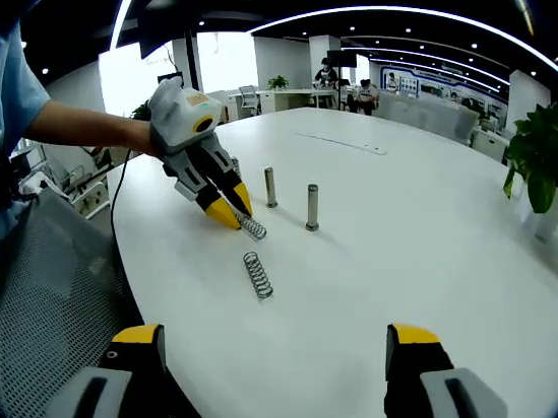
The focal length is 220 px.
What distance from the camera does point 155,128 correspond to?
0.206m

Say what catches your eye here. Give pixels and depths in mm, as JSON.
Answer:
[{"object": "pins", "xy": [312, 207], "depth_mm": 249}]

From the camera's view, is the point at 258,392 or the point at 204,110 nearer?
the point at 258,392

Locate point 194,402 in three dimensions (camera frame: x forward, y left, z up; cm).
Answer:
(10.1, 6.4, -14.3)

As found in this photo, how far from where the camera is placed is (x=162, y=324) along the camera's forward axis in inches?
6.33

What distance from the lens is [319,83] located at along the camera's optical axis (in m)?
3.716

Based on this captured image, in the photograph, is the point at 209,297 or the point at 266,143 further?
the point at 266,143

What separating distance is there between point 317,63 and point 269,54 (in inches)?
49.78

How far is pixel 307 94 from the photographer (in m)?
3.845

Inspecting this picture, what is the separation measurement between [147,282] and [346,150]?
1.651 feet

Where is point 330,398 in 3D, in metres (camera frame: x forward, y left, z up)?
(0.104, -0.038, -0.133)

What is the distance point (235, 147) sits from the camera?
1.942 feet

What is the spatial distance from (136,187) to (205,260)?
0.355m

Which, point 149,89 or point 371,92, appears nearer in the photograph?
point 149,89

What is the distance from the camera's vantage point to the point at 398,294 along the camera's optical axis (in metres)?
0.173

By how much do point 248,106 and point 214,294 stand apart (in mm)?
4571

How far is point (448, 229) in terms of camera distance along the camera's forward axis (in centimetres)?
24.2

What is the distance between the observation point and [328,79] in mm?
3565
